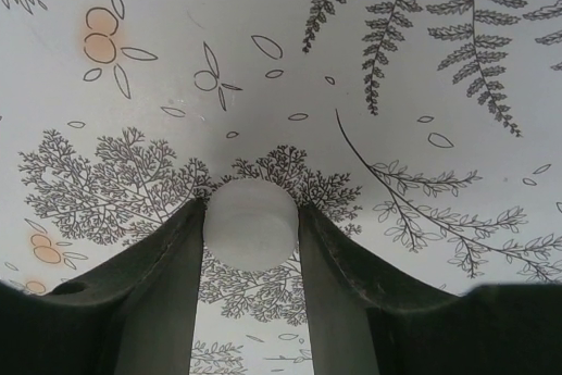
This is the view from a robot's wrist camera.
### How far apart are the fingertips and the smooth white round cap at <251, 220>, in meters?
0.011 meters

